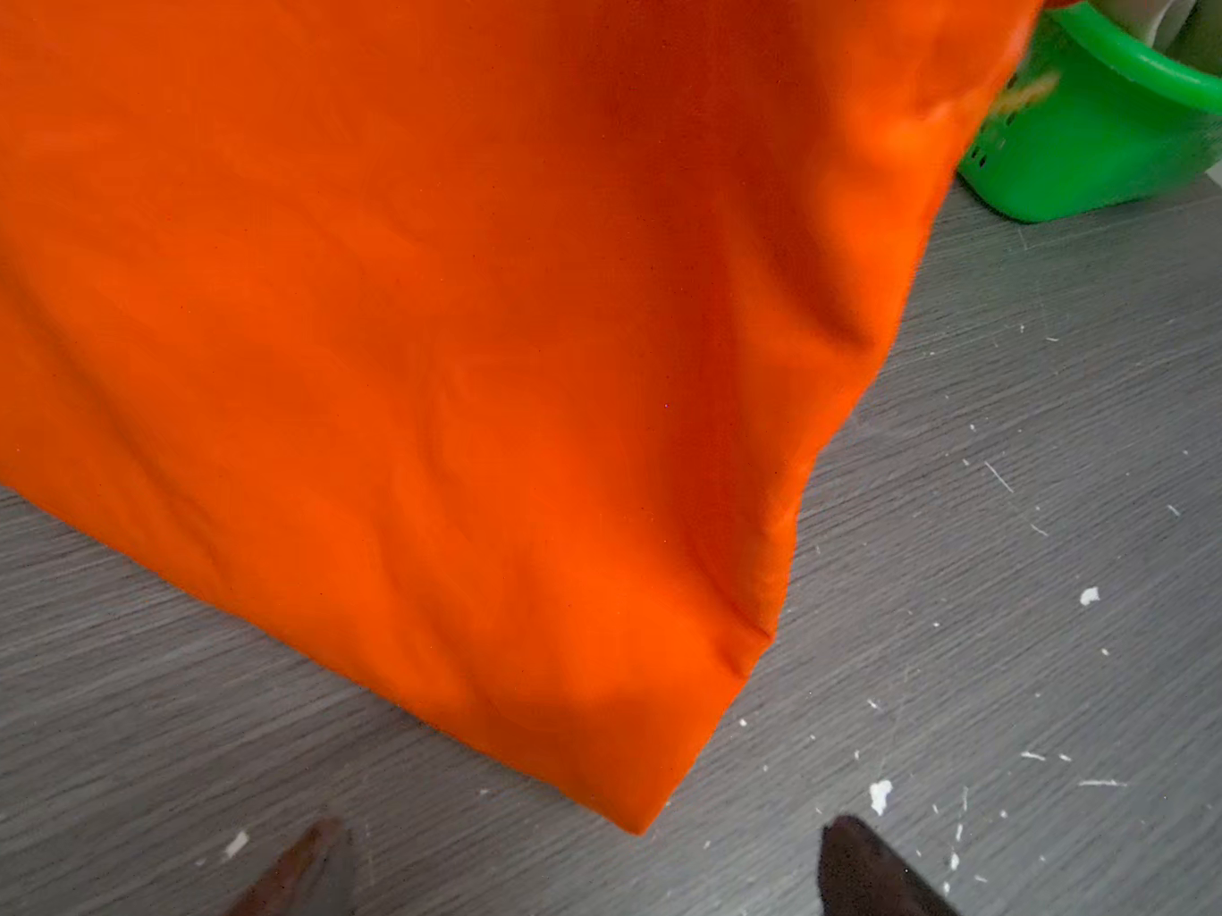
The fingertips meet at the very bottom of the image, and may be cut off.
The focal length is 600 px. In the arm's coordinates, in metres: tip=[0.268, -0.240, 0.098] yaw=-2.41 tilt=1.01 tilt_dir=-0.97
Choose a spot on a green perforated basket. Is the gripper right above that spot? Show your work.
Green perforated basket: at (1133, 124)
Spot straight below the gripper: (513, 874)
Gap right in the picture ≈ 0.284 m
Gap up in the picture ≈ 0.295 m
Picture right, in the arm's axes = (cos(yaw), sin(yaw)) = (cos(-2.41), sin(-2.41)) = (-0.744, -0.668)
Picture up, in the arm's axes = (-sin(yaw), cos(yaw)) = (0.668, -0.744)
Move = gap right × picture right + gap up × picture up = 0.284 × (-0.744, -0.668) + 0.295 × (0.668, -0.744) = (-0.014, -0.409) m
Target = tip + move = (0.268, -0.240) + (-0.014, -0.409) = (0.254, -0.649) m
Distance to move = √((-0.014)² + (-0.409)²) = 0.409 m
Lined up (within 0.02 m)? 0.409 ≥ 0.02, so no
